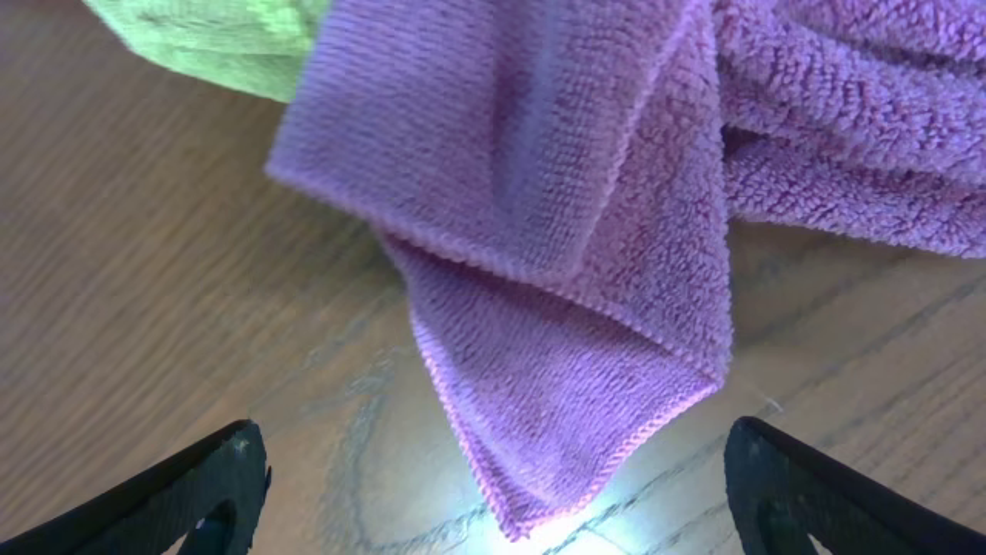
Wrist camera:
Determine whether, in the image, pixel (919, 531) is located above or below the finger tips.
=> below
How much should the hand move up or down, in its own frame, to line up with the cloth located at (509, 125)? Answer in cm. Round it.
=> up by 6 cm
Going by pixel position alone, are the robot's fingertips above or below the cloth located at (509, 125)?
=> below
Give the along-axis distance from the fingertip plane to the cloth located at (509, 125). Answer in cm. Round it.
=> 3 cm
